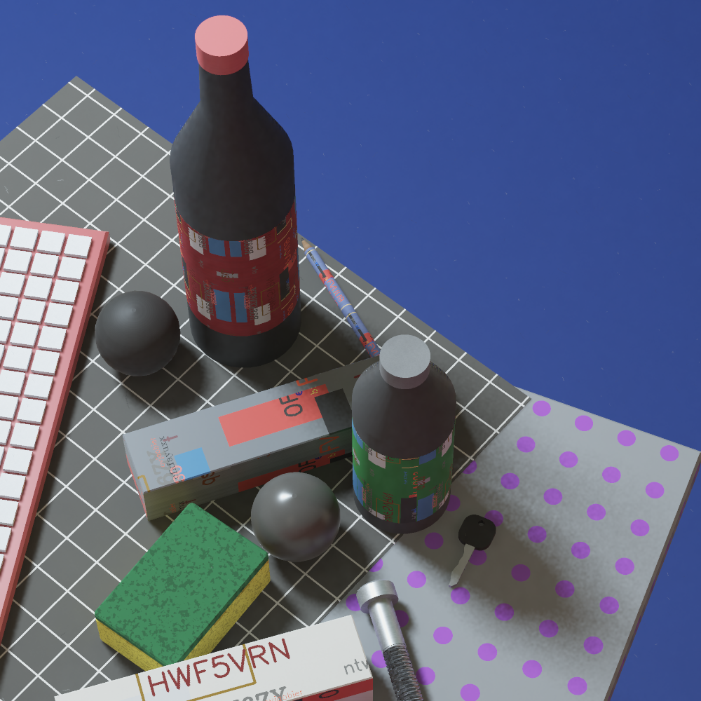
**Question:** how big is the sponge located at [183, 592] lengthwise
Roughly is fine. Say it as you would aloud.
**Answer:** ten centimetres

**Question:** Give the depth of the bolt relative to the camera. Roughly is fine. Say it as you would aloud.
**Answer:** one hundred forty-two centimetres

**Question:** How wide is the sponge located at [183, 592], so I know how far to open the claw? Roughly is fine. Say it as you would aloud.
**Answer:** seven centimetres

